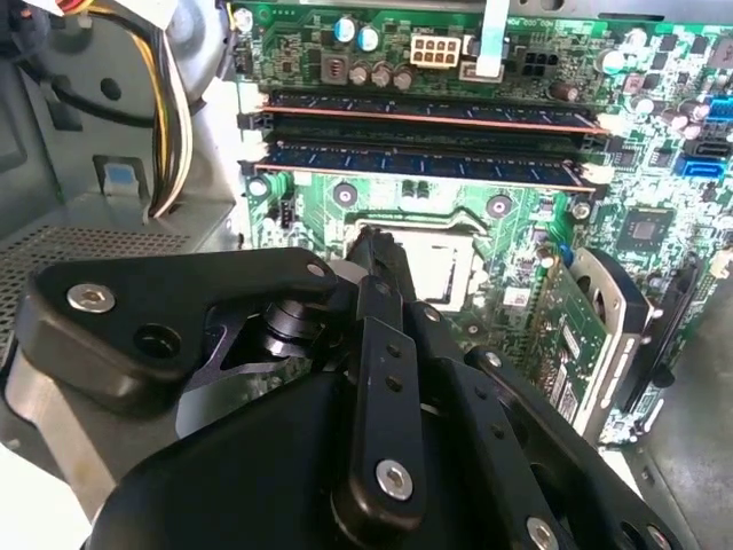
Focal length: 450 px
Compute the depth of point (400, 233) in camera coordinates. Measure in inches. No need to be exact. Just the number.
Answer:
9
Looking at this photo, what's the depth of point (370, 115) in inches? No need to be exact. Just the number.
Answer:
7
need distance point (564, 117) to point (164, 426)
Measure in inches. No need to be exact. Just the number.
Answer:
7
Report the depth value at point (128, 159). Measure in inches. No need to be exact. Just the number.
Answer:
9
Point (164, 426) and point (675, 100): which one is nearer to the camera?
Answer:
point (164, 426)
